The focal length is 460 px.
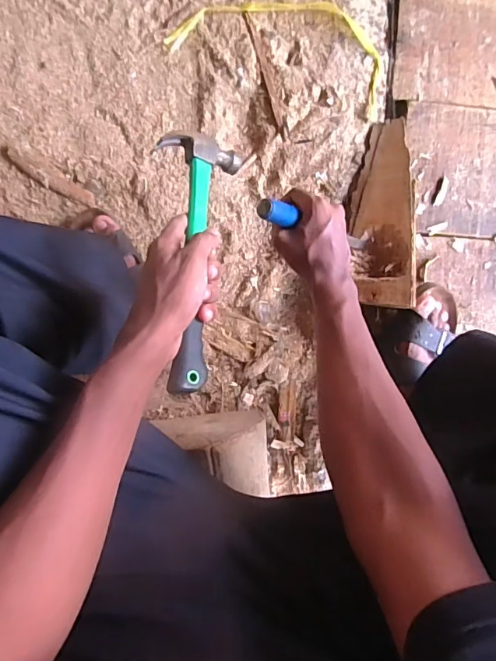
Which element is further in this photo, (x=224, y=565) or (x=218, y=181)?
(x=218, y=181)

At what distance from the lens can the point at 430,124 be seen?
653 millimetres

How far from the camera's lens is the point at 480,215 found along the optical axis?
67.7 cm

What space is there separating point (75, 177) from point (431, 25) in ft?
1.832

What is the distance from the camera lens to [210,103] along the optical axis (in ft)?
2.133

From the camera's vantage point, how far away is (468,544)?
1.005 ft

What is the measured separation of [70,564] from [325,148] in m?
0.586

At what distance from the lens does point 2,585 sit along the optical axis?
0.287 metres

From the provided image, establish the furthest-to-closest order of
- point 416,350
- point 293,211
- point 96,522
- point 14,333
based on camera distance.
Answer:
point 416,350, point 293,211, point 14,333, point 96,522

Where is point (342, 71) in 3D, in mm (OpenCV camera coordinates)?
(134, -371, 641)

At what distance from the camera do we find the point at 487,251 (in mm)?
683

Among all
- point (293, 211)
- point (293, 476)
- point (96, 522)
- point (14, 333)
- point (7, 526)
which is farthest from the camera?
point (293, 476)

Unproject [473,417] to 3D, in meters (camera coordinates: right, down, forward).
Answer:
(0.226, 0.087, 0.471)

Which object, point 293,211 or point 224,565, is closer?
point 224,565

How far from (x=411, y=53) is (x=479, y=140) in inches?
6.29

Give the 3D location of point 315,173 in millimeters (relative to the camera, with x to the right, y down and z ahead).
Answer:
(98, -228, 661)

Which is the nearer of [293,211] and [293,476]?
[293,211]

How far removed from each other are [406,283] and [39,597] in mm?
510

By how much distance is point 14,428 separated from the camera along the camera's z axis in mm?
339

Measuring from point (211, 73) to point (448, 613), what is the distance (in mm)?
666

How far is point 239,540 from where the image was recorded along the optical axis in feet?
1.257

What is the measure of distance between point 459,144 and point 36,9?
638mm

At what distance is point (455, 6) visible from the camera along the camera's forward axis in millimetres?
642
